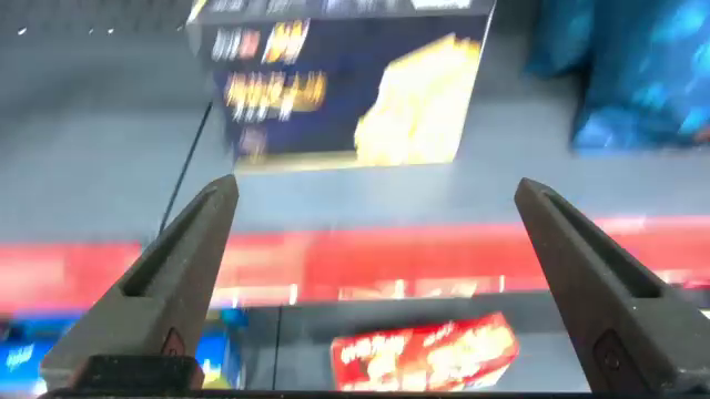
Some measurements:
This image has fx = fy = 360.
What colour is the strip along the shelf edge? Red
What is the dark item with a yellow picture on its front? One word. Box
So how far away from us is the spot at pixel (639, 288) in this picture (inches)? Just the number. 3.1
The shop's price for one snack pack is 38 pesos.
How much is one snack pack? One snack pack costs 38 pesos.
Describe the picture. A blurry view past two dark gripper fingers shows packaged goods on grey shelves with a red strip along the shelf edge.
